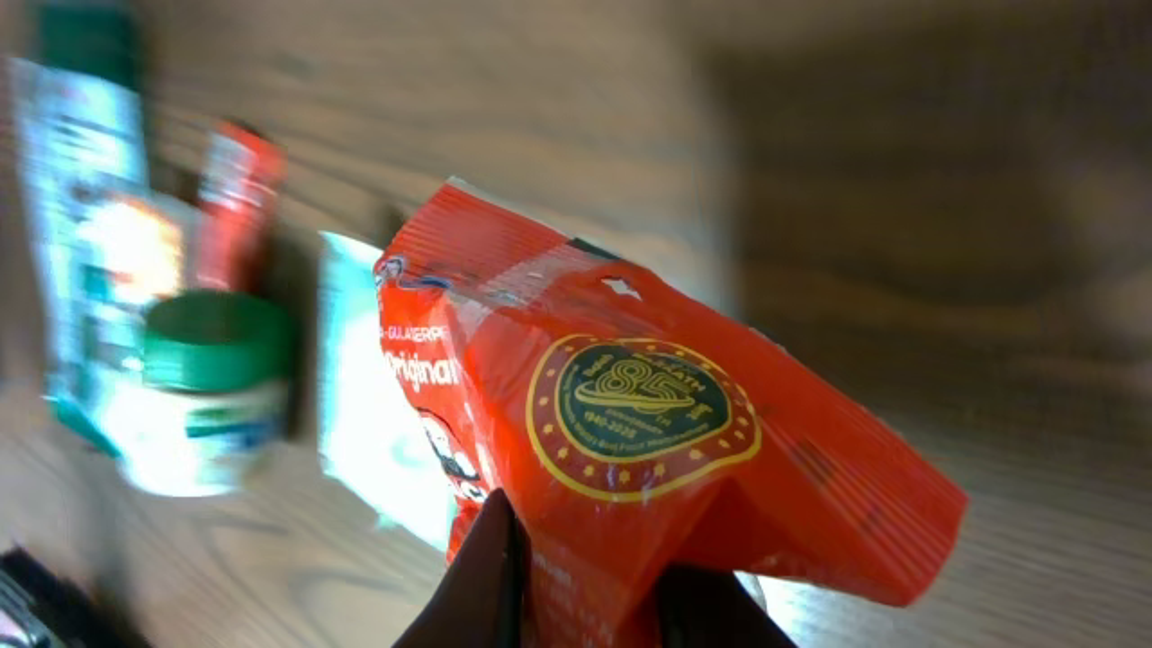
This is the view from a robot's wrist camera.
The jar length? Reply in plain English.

Approximately 4 inches.

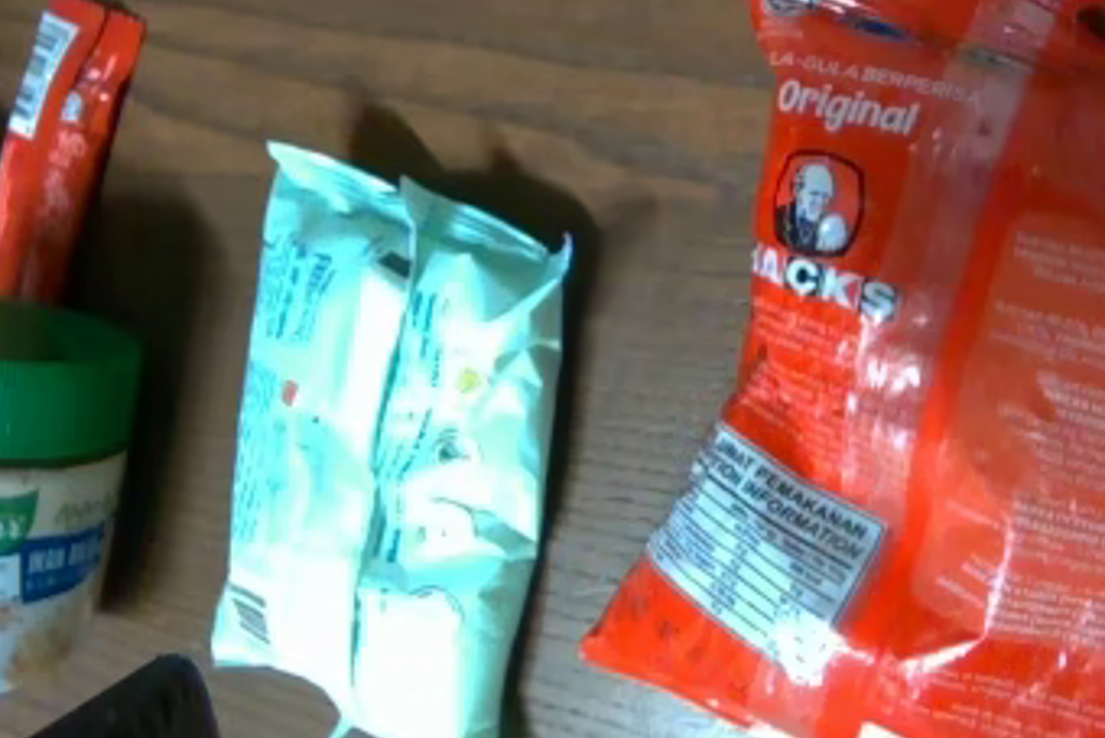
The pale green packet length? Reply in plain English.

Approximately 5 inches.

